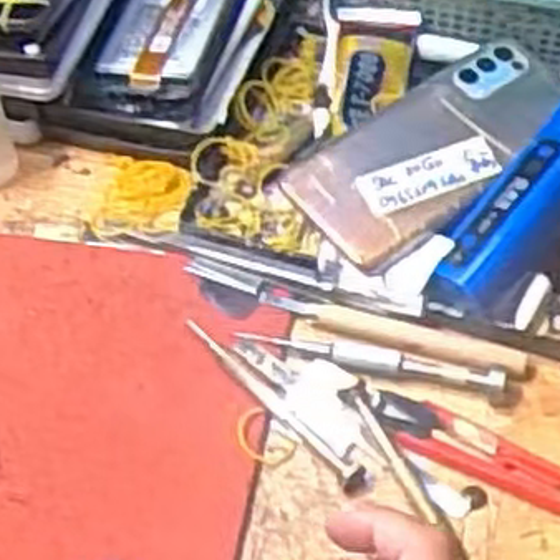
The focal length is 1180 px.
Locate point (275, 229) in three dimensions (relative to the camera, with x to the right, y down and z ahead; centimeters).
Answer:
(-0.2, -2.5, 59.4)

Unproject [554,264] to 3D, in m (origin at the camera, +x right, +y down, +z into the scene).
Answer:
(0.132, -0.008, 0.568)

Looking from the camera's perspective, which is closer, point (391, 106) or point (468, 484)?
point (468, 484)

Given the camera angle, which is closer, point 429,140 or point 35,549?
point 35,549

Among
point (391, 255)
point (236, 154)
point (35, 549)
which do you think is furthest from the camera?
point (236, 154)

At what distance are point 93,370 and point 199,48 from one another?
19.7cm

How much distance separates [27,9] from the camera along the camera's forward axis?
0.576 metres

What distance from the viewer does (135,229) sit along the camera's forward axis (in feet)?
1.952

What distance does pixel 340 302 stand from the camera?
557 mm

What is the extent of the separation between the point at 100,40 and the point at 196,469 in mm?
254

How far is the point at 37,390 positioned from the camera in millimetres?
535

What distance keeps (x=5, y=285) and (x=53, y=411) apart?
79mm

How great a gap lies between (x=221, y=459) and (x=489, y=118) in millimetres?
223

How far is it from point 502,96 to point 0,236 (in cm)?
26.4

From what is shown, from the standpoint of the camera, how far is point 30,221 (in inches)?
23.77

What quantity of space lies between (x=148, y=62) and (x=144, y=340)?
16.5 cm

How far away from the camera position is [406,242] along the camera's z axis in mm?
552

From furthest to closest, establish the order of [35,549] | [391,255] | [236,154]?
[236,154], [391,255], [35,549]

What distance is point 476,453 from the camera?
0.509 m

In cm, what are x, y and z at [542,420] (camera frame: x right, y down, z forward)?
(11.8, 6.3, 52.8)

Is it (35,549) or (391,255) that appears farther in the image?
(391,255)

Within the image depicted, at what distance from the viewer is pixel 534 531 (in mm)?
491

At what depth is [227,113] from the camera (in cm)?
61.5
